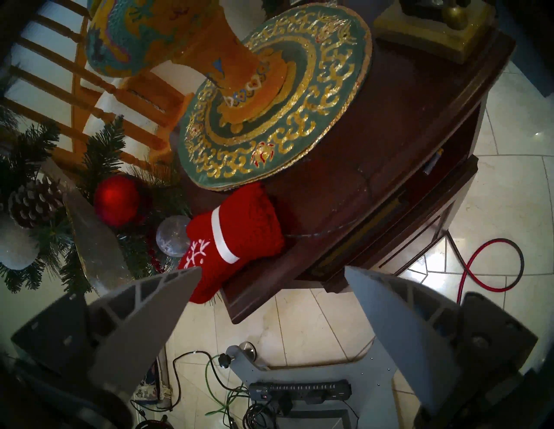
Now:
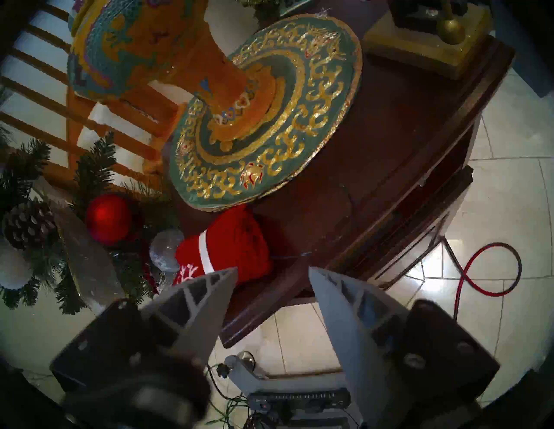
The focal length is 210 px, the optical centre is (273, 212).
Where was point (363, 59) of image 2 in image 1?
[373, 43]
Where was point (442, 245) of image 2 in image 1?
[445, 239]
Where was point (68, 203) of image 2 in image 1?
[76, 187]
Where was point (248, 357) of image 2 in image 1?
[249, 348]
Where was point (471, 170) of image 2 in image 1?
[476, 159]
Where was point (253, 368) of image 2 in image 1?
[255, 359]
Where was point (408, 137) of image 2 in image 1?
[417, 115]
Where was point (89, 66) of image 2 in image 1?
[109, 40]
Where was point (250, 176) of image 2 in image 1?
[261, 155]
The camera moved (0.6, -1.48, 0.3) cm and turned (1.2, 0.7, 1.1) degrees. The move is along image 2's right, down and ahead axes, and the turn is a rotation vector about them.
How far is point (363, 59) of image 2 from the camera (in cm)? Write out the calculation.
Match in image 1: (373, 43)
Lens distortion: too large to triangulate
Depth by eye ≈ 15.2 cm
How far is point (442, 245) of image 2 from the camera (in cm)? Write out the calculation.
Match in image 1: (445, 239)
Lens distortion: too large to triangulate
Depth by eye ≈ 61.8 cm
